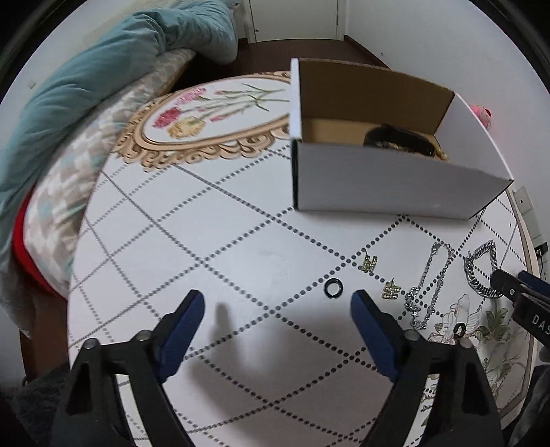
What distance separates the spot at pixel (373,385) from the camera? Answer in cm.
Approximately 10.6 centimetres
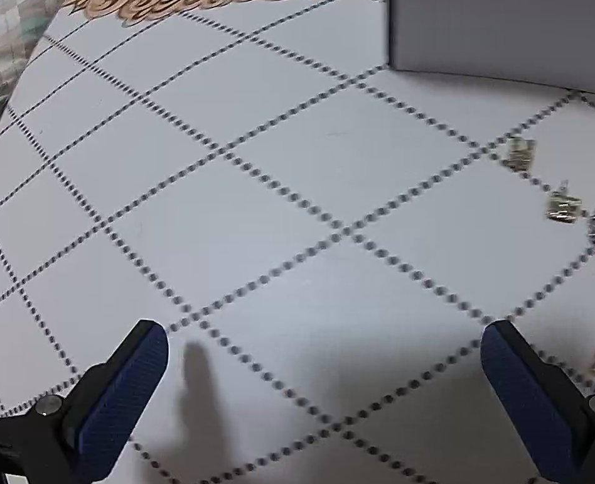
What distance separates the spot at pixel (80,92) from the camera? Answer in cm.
Approximately 18.8 centimetres
